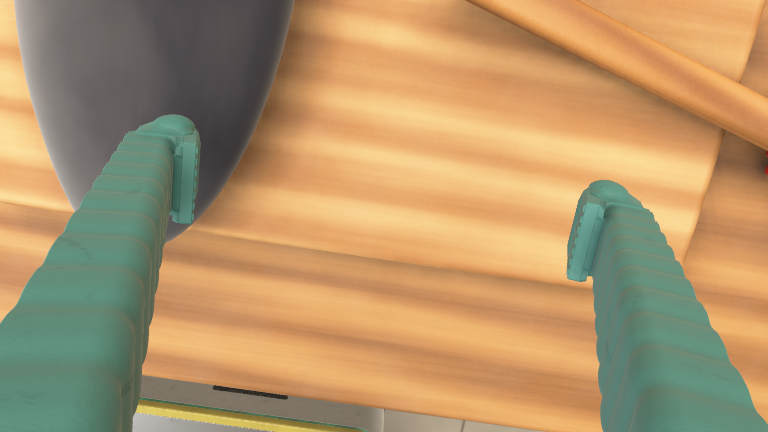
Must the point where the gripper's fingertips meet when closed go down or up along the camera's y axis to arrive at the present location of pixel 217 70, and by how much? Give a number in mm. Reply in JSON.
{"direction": "up", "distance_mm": 68}

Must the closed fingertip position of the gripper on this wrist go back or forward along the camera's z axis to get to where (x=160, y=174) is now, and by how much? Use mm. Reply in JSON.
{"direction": "back", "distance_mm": 93}

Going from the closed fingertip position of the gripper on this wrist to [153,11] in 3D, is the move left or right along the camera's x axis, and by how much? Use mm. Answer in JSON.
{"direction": "left", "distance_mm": 125}

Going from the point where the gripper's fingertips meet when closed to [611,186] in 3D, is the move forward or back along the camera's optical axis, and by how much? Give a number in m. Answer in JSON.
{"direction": "back", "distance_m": 0.021}

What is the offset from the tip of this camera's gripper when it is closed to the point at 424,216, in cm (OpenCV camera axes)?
(2.7, 1.3, 10.9)

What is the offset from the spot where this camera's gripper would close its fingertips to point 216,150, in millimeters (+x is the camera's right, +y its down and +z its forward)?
(-99, -26, 36)

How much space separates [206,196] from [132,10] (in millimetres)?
110

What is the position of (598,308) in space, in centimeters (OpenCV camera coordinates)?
(7.6, 3.3, 20.7)

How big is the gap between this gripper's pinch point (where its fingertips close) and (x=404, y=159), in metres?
0.103

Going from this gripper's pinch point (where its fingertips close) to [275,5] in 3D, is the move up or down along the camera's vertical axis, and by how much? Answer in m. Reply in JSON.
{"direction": "up", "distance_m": 0.103}

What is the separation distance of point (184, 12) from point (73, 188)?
0.142m

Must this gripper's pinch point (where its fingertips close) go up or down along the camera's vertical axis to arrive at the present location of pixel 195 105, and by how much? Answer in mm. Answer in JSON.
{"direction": "up", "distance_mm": 50}

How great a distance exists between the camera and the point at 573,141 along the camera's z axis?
1.299ft

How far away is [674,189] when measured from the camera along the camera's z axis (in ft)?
1.326

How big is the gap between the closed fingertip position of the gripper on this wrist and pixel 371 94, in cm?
11.1

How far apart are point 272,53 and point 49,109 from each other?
0.469 feet

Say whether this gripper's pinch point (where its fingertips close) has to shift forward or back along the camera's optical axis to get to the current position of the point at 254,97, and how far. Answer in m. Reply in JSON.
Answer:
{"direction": "forward", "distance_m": 0.030}

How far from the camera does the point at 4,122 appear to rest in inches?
15.68

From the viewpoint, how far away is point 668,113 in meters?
0.390

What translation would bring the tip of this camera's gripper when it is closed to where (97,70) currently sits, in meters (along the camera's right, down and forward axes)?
(-0.163, -0.069, 0.025)
